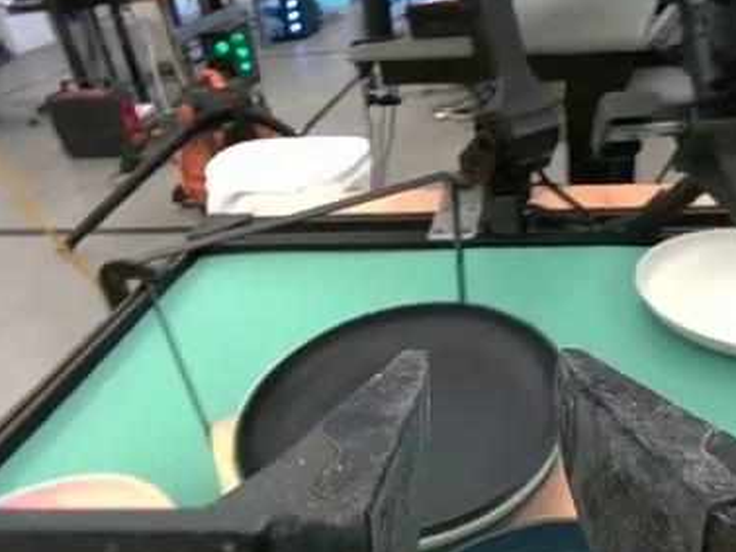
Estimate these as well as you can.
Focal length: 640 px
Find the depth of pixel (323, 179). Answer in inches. 60.7 inches
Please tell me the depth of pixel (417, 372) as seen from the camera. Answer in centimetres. 9.7 centimetres
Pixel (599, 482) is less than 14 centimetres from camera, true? yep
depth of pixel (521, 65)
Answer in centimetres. 61.1 centimetres
